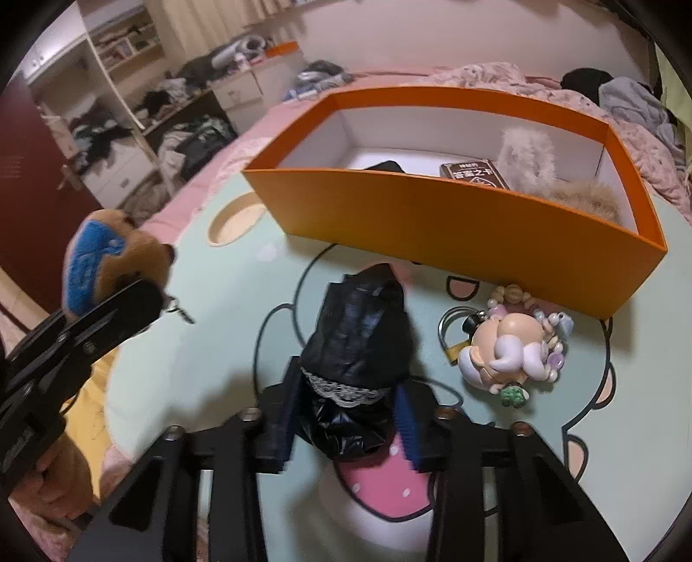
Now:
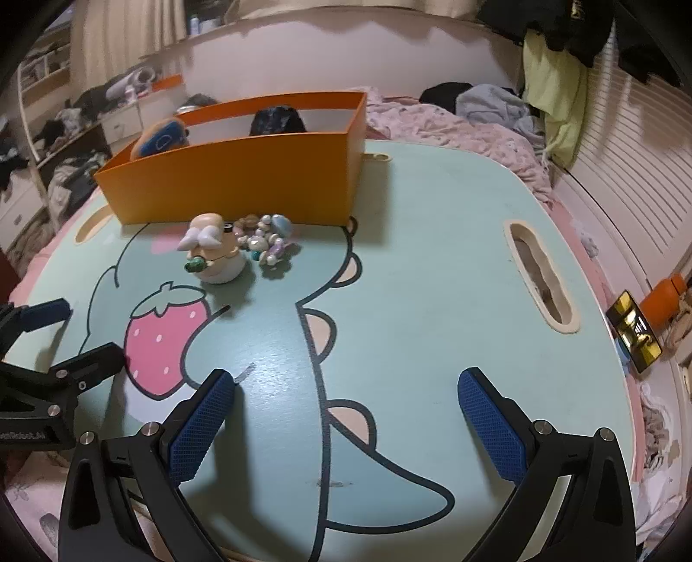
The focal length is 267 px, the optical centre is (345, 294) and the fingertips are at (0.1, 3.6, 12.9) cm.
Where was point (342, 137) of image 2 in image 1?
[661, 253]
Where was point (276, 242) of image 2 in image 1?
[556, 349]
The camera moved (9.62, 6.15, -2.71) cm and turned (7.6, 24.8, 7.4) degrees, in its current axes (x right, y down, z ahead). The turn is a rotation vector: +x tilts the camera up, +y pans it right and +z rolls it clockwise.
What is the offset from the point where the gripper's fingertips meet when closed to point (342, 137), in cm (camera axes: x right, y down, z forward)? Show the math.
Match in image 1: (661, 253)
Lens distortion: large, but it mostly cancels out here
With the camera's turn undone = (661, 253) rotated by (-7.6, -24.8, -7.4) degrees = (464, 273)
Disparity in y = 273 - 137 = 136 px
Pixels from centre = 273 - 294 = -21 px
Depth = (focal length · move down - pixels from centre · move ahead) / disparity = (267 · 6.15 - (-21) · (-2.71)) / 136 = (1642.05 - 56.91) / 136 = 1585.14 / 136 = 11.7 cm
Right of the camera ≈ -0.2 cm
Down from the camera ≈ -7.9 cm
Offset = (right, down, depth) - fingertips = (-0.2, -7.9, 11.7) - (0.1, 3.6, 12.9) = (-0.3, -11.5, -1.2) cm
Between the fingers? no
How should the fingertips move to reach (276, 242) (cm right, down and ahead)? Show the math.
Match in image 1: (556, 349)
Lens distortion: too large to triangulate
Depth by eye ≈ 15.2 cm
Right of the camera ≈ -4.1 cm
Down from the camera ≈ -3.0 cm
Offset = (right, down, depth) - fingertips = (-4.1, -3.0, 15.2) - (0.1, 3.6, 12.9) = (-4.2, -6.6, 2.3) cm
Between the fingers? no
